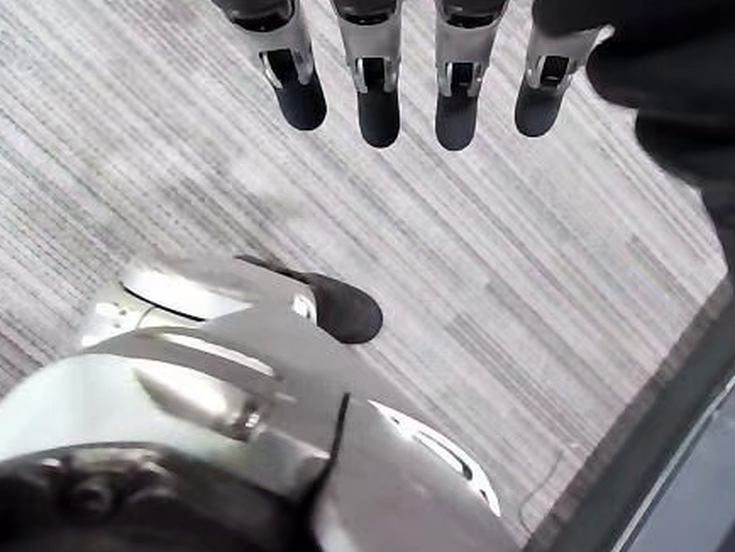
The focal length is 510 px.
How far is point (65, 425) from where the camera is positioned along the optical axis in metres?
0.124

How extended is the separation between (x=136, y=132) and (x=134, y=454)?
1.680 feet

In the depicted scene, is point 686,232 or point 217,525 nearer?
point 217,525

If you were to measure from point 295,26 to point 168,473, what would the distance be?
0.341 ft

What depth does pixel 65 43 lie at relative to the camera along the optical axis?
0.544 m

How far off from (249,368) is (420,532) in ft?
0.235

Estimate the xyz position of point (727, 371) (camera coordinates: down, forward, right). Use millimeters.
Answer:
(107, 530, 398)

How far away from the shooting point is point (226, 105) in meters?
0.566

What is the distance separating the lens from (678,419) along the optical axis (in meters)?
0.544

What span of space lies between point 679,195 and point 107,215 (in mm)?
683

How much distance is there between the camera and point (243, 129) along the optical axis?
0.568 meters

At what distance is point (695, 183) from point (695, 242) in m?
0.707

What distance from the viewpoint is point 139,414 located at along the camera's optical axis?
0.412ft

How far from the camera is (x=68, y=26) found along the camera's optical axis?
545 millimetres

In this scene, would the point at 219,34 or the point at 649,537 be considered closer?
the point at 649,537

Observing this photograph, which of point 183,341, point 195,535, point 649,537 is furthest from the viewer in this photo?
point 649,537

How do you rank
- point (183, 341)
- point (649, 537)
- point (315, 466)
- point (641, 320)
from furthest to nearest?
point (641, 320) → point (649, 537) → point (183, 341) → point (315, 466)

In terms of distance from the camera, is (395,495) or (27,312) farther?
(27,312)

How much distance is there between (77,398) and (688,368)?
679 mm

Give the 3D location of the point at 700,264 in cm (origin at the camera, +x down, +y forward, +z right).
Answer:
(-1.5, 65.0, 45.1)

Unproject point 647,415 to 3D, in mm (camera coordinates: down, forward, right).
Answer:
(176, 617, 353)

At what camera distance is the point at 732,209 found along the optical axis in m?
0.063

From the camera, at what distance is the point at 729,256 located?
0.072 m
